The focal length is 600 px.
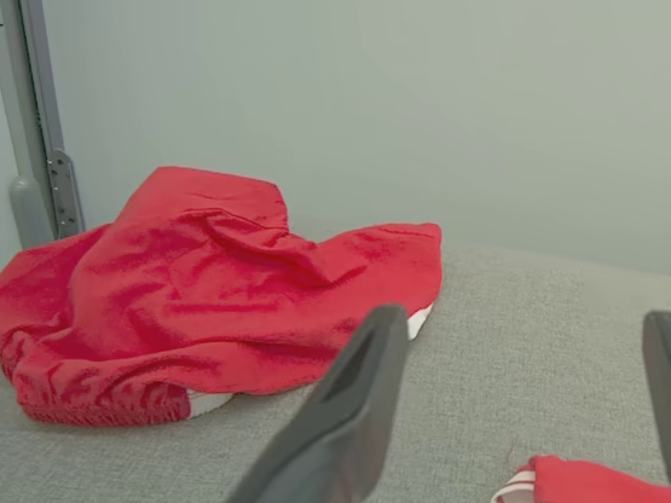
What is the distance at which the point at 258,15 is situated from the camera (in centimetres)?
85.3

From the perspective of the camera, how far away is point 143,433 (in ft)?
1.030

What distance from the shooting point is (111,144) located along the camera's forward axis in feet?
3.272

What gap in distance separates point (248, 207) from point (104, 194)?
2.253ft

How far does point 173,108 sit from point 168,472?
2.405ft

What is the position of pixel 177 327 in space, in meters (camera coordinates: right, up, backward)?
(-0.078, -0.039, -0.331)

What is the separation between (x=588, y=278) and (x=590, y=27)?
1.426 feet

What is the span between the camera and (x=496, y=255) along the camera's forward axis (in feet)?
1.627

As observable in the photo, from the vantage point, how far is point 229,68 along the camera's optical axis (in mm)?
896

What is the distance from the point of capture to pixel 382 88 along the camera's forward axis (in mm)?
845

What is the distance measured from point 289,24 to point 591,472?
0.740m

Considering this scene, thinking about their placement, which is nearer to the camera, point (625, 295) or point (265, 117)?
point (625, 295)

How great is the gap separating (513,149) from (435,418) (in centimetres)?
59.9

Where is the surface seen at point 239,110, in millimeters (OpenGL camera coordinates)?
(-127, 198, -919)

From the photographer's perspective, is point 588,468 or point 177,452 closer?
point 588,468

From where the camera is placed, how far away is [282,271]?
40.6 centimetres

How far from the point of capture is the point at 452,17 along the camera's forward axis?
78.1 cm

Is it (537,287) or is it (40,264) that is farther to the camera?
(537,287)

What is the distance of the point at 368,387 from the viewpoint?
0.088 metres

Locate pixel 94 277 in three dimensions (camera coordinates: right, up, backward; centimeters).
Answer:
(-12.0, -1.4, -34.8)

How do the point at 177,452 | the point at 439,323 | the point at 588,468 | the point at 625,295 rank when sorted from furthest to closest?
the point at 625,295
the point at 439,323
the point at 177,452
the point at 588,468

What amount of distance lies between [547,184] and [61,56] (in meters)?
0.697

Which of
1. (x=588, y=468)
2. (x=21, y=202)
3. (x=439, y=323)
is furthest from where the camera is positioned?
(x=21, y=202)
